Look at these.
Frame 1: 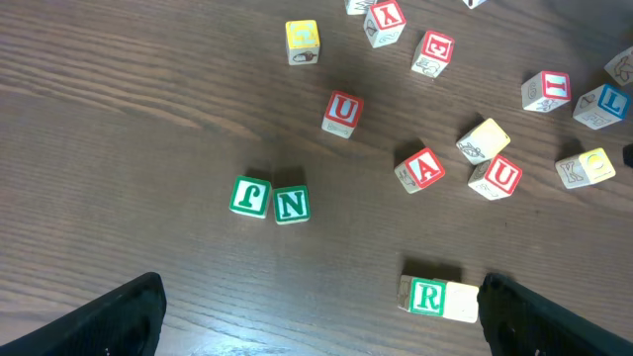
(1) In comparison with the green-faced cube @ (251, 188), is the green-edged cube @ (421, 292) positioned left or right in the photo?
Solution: right
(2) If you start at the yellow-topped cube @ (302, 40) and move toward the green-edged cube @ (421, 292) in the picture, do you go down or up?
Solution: down
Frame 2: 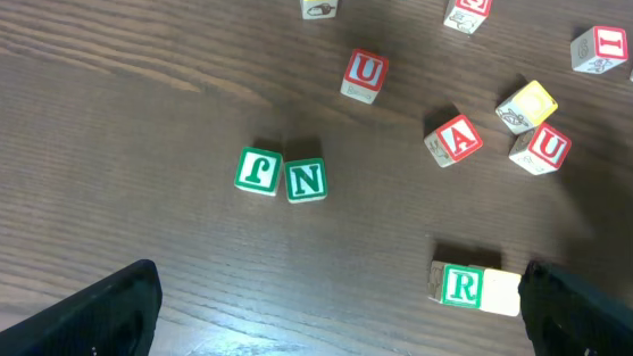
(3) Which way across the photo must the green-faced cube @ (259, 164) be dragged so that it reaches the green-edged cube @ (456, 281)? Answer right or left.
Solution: right
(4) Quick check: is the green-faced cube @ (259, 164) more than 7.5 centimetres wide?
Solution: no
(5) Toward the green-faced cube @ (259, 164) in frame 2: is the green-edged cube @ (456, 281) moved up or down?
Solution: up
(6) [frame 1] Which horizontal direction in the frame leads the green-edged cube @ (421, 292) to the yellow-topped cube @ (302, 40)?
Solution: left
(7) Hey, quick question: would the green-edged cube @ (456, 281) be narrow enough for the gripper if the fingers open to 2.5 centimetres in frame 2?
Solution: no
